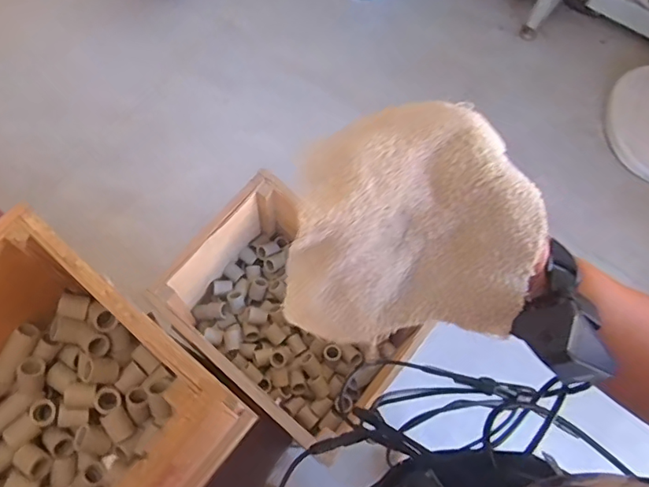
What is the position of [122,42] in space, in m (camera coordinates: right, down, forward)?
(-0.721, -0.718, 1.802)

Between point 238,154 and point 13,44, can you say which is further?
point 13,44

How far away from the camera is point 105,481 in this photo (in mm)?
624

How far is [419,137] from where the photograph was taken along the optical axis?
0.296 metres

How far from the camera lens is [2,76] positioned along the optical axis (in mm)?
1819

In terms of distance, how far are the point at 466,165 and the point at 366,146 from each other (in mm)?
60

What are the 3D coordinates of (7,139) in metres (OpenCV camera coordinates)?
(-1.057, -0.348, 1.657)

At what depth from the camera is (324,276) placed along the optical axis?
0.310 m

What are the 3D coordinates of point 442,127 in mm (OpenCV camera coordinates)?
(66, -66, 298)

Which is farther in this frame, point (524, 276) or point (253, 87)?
point (253, 87)

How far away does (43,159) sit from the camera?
1621 millimetres

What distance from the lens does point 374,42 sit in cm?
176.1

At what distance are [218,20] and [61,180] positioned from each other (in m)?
0.755

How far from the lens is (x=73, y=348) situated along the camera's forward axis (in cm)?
67.6

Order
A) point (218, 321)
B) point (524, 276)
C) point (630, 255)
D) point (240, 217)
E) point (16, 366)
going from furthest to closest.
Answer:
point (630, 255) → point (218, 321) → point (240, 217) → point (16, 366) → point (524, 276)

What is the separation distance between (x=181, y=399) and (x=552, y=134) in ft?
5.457

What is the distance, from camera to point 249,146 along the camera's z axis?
1.637m

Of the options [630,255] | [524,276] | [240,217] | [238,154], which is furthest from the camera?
[630,255]

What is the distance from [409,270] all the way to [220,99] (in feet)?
4.950

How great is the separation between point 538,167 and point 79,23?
5.698 ft

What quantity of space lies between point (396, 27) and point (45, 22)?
1338 millimetres

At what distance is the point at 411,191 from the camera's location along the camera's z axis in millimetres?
302

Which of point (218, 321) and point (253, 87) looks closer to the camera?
point (218, 321)
